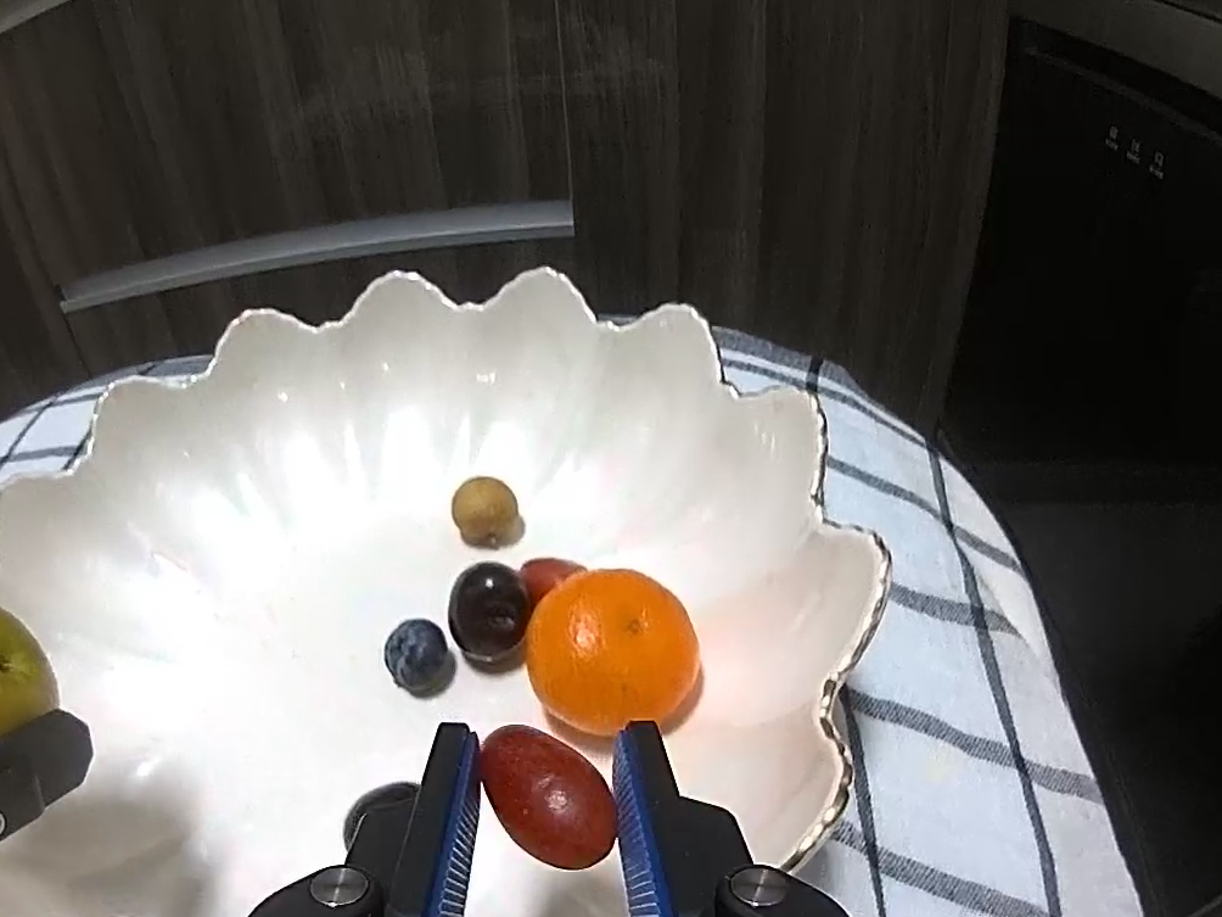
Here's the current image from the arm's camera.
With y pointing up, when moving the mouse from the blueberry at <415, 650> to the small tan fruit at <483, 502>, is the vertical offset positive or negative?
positive
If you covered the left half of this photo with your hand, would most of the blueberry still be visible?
no
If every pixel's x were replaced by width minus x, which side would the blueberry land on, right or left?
right
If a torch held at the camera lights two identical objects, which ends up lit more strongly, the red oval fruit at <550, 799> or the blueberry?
the red oval fruit
